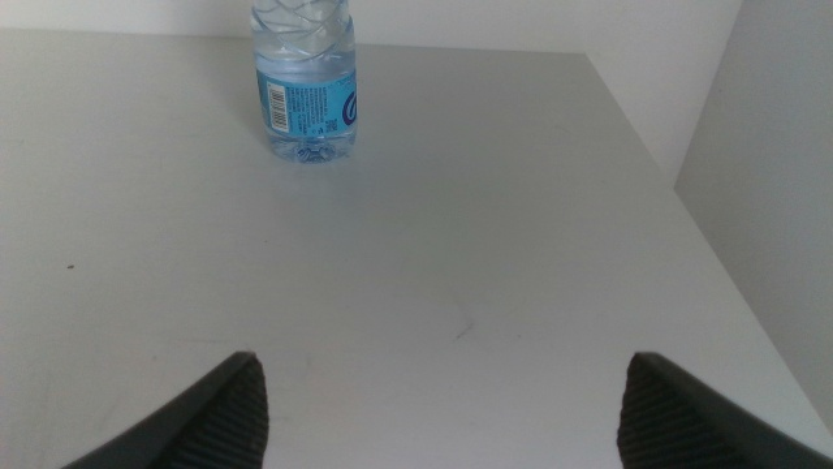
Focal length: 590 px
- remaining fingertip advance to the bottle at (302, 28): 28.6 cm.
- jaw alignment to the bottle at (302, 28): Left by 7.7 cm / up by 6.8 cm.
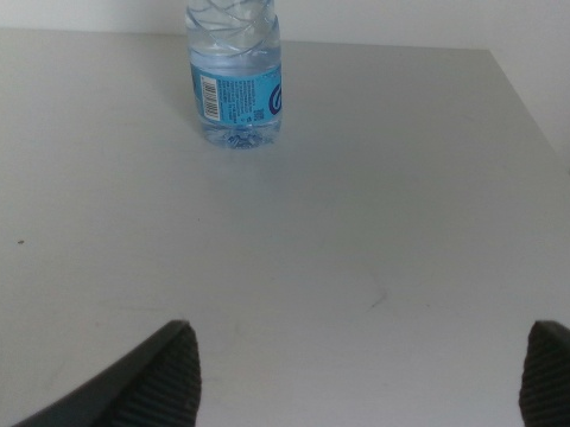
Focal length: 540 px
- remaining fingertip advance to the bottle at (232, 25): 28.7 cm.
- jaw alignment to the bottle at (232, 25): Left by 7.8 cm / up by 6.8 cm.
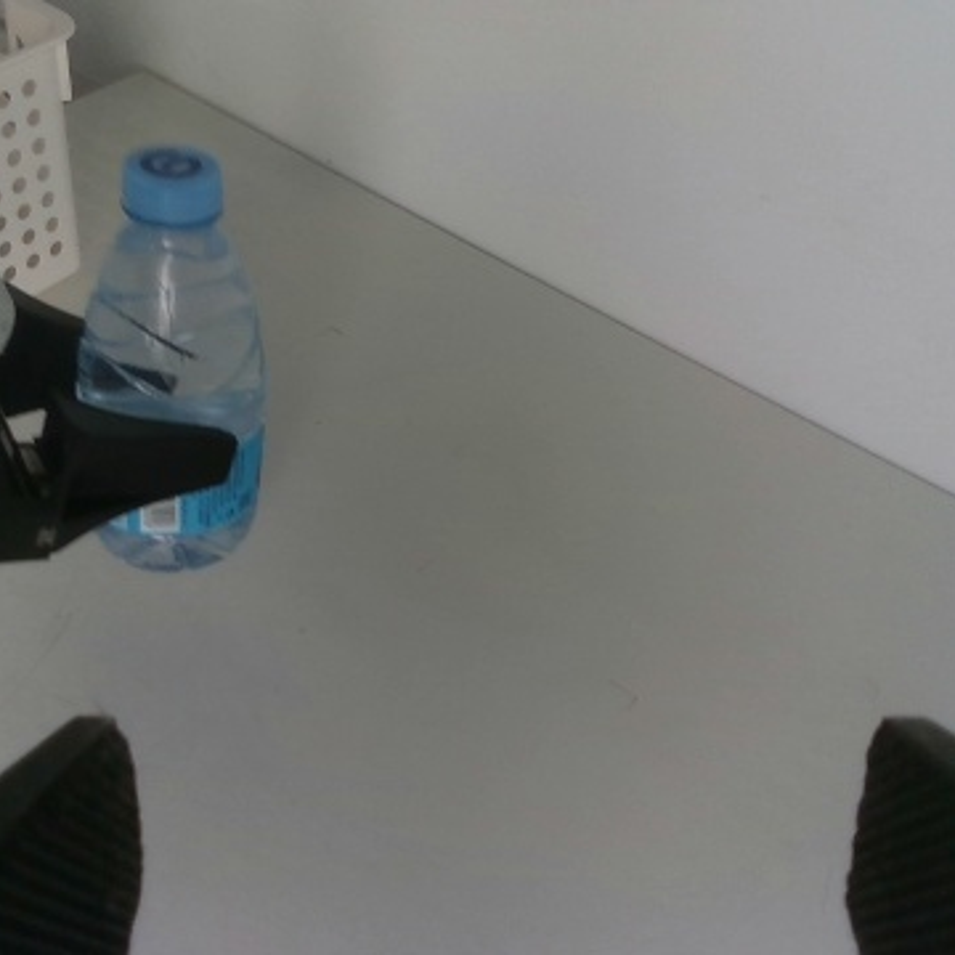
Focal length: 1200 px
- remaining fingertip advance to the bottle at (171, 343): 31.4 cm.
